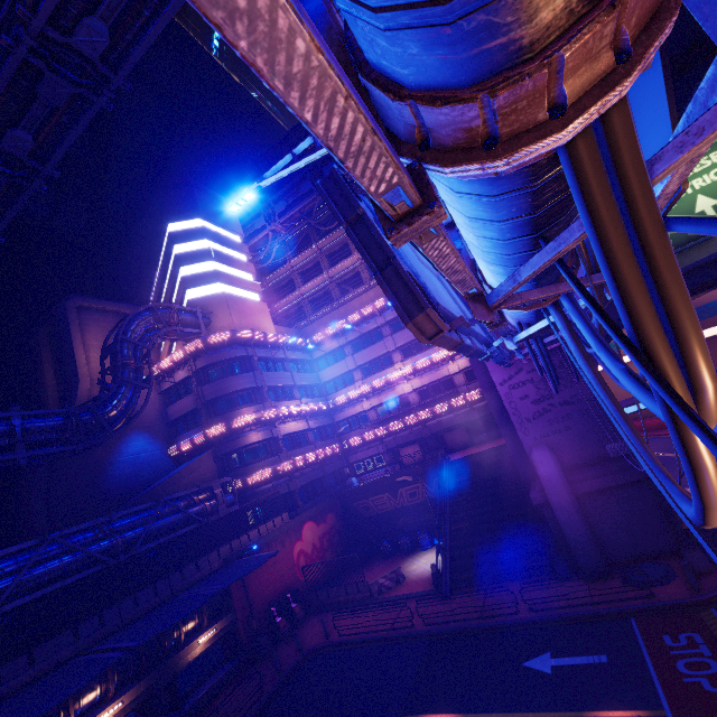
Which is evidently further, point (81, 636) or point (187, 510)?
point (187, 510)

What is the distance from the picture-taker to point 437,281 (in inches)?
333

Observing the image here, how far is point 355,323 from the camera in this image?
3947cm

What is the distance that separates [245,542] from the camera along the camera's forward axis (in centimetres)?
2422

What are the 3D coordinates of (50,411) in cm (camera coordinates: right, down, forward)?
(-1681, 291, 1959)

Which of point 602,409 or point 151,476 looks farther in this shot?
point 151,476

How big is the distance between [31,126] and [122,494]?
81.0 feet

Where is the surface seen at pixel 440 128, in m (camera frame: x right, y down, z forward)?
(0.44, -1.23, 1.92)

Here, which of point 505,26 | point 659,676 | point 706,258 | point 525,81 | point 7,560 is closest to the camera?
point 505,26

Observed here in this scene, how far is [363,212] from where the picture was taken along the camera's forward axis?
4.97 metres

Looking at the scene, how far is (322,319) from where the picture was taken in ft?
140

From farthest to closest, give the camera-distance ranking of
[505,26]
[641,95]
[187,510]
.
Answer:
1. [187,510]
2. [641,95]
3. [505,26]

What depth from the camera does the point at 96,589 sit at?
16.5m

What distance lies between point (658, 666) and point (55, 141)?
2793 cm

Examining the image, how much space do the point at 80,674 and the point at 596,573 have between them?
1991 centimetres

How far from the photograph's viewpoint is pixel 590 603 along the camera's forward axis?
49.7ft

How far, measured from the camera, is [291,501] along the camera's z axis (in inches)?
1184

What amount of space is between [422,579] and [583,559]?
34.3ft

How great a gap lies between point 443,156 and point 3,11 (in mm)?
17476

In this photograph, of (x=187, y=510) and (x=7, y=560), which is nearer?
(x=7, y=560)

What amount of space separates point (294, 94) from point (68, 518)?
3215 cm

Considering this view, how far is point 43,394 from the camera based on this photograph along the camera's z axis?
97.7 ft

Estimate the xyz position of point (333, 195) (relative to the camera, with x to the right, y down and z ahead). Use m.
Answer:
(-0.36, -2.36, 5.19)
